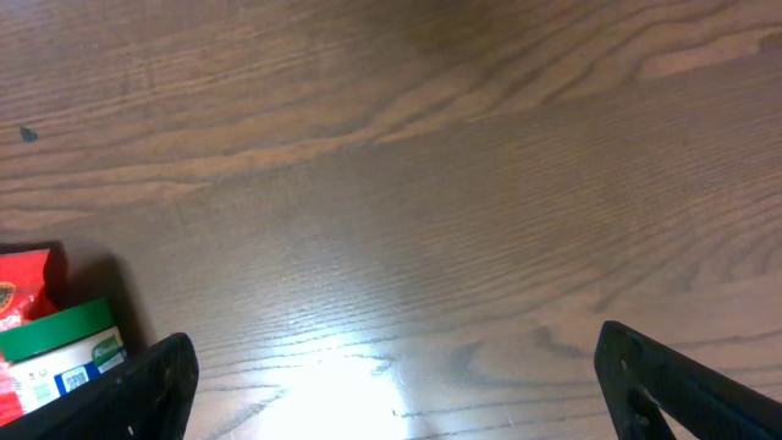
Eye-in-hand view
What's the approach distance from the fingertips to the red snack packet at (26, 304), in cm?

Roughly 17.6 cm.

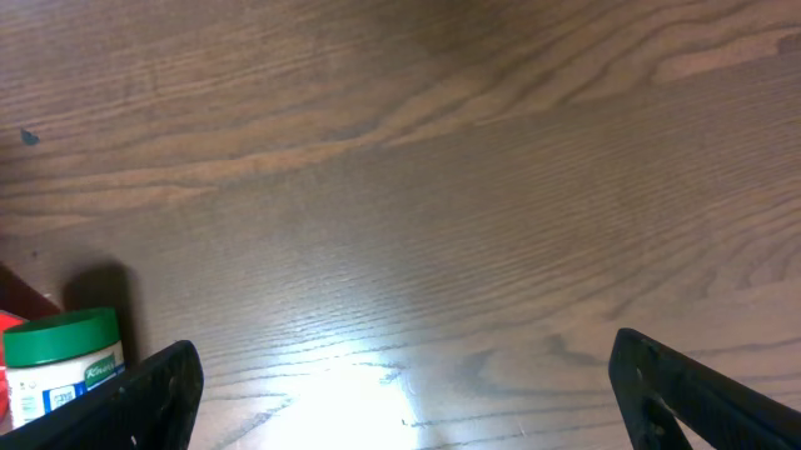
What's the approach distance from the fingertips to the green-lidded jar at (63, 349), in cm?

Roughly 14.1 cm.

